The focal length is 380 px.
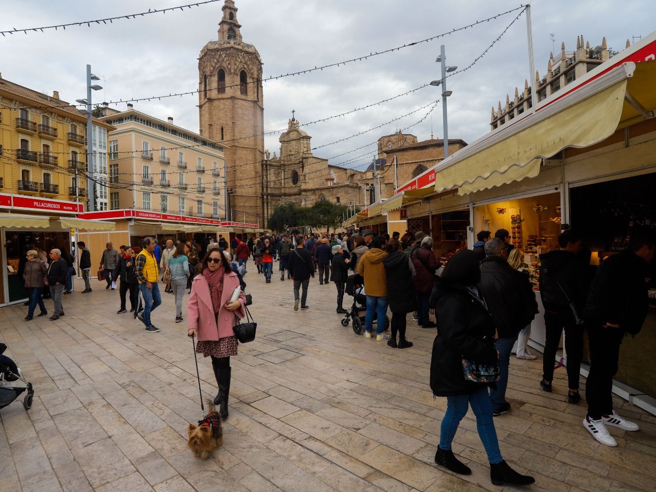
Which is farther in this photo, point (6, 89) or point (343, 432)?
point (6, 89)

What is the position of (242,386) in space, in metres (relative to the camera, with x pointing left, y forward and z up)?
(0.94, 4.17, -1.55)

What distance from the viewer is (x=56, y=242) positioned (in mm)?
14182

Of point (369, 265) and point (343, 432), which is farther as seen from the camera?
point (369, 265)

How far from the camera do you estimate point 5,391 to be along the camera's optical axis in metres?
3.57

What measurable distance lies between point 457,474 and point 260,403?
190 centimetres

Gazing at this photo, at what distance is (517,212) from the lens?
623 centimetres

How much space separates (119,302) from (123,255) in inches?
77.9

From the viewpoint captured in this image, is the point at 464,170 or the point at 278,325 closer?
the point at 464,170

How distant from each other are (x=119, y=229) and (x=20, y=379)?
607 inches

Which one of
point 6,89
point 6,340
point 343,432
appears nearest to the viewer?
point 343,432

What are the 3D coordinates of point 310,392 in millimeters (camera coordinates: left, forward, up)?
(191, 3965, -1524)

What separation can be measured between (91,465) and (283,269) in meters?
11.9

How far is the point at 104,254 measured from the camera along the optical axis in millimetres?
12476

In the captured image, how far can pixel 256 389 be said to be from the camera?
13.4 ft

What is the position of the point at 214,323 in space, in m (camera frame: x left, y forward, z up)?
(1.01, 3.33, -0.68)

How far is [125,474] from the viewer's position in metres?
2.62

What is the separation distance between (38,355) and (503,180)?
679cm

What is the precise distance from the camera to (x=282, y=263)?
1487 cm

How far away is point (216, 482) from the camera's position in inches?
99.0

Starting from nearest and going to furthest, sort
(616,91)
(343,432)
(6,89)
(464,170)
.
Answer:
1. (616,91)
2. (343,432)
3. (464,170)
4. (6,89)

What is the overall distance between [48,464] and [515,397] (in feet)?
13.2

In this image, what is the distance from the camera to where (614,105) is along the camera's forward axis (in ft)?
7.99
